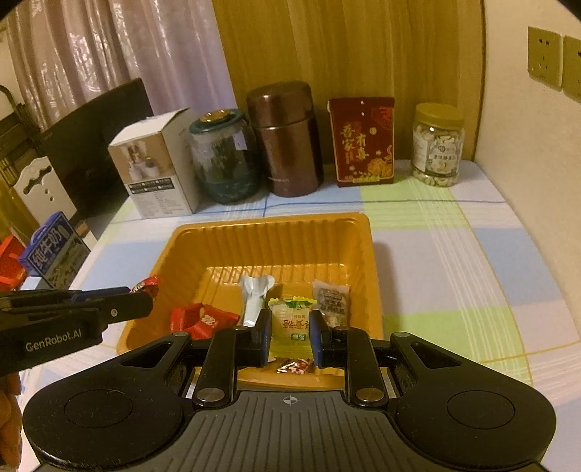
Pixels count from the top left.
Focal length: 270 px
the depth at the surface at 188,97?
I'd say 1.180 metres.

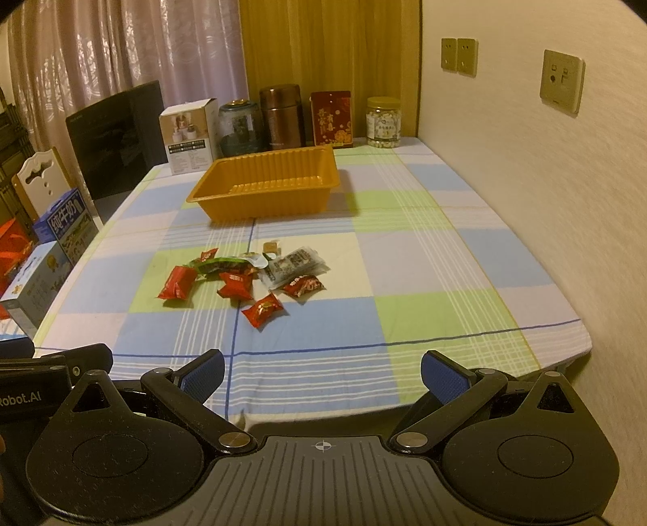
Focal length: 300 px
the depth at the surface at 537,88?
I'd say 0.313 metres.

